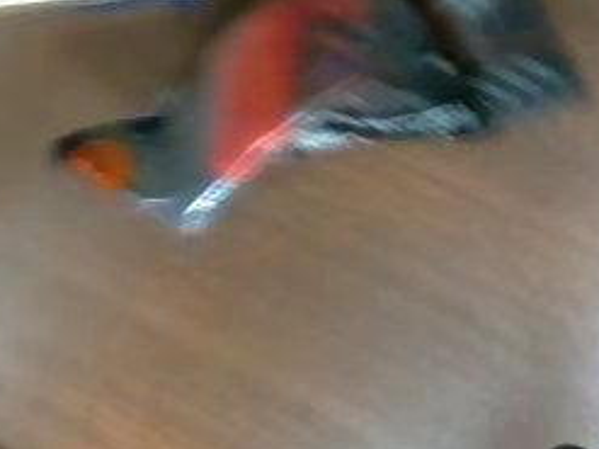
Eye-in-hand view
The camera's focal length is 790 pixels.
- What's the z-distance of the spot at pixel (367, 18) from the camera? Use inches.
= 8.1
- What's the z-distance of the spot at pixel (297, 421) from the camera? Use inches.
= 12.0
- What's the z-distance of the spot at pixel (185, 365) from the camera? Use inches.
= 12.1
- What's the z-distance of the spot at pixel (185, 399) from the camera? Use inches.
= 12.5
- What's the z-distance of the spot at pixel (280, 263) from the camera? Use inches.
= 10.7
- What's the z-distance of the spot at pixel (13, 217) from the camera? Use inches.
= 11.6
